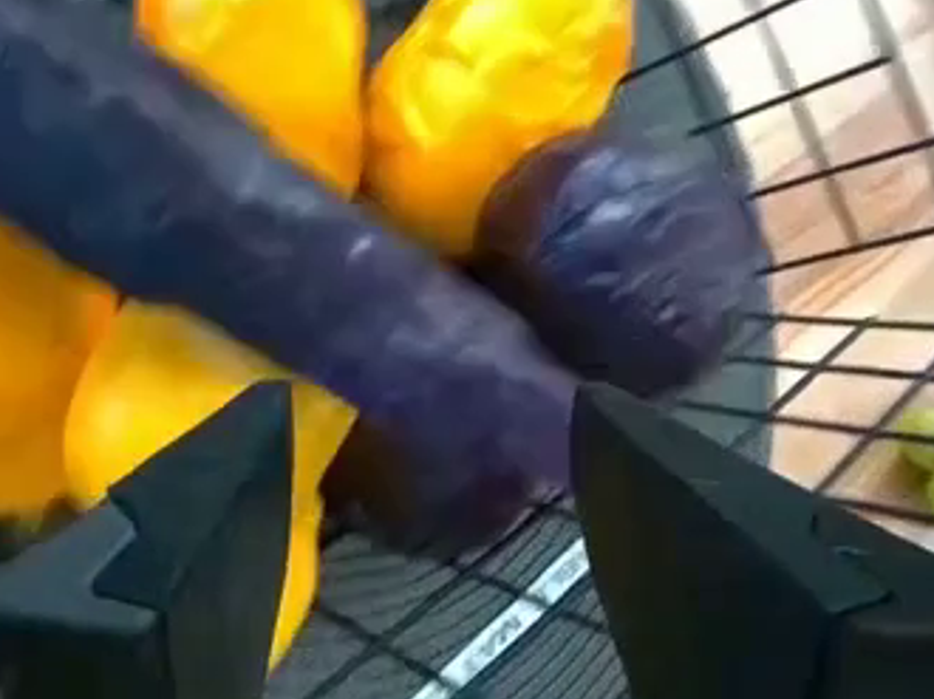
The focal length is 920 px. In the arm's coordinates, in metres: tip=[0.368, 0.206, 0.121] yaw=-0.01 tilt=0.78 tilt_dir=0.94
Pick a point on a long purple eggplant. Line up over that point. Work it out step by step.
Long purple eggplant: pixel (106, 202)
Going straight down, the gripper lands at: (138, 471)
Gap right in the picture: about -0.034 m
Gap up in the picture: about 0.034 m
Picture right, in the arm's axes = (cos(yaw), sin(yaw)) = (cos(-0.01), sin(-0.01)) = (1.000, -0.010)
Picture up, in the arm's axes = (-sin(yaw), cos(yaw)) = (0.010, 1.000)
Move = gap right * picture right + gap up * picture up = -0.034 * (1.000, -0.010) + 0.034 * (0.010, 1.000) = (-0.034, 0.034) m
Target = tip + move = (0.368, 0.206) + (-0.034, 0.034) = (0.334, 0.240) m
Distance to move = sqrt((-0.034)^2 + 0.034^2) = 0.048 m
Already lined up (within 0.02 m)? 0.048 >= 0.02, so no
